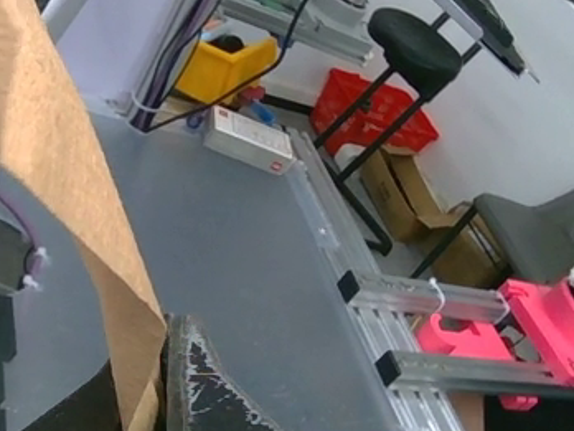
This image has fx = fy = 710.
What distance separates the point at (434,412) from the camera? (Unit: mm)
755 mm
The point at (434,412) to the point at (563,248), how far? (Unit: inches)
70.8 in
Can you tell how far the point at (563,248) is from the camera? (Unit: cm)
239.5 cm
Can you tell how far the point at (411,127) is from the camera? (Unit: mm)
3031 mm
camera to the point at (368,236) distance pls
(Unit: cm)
260.9 cm
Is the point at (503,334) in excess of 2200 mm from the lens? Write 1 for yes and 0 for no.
0
